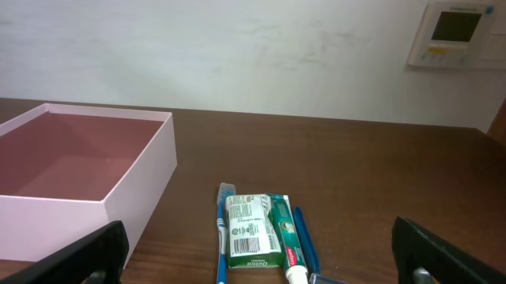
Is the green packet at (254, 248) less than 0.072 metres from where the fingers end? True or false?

false

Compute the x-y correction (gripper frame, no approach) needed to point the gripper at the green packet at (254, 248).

right 0.003 metres and down 0.131 metres

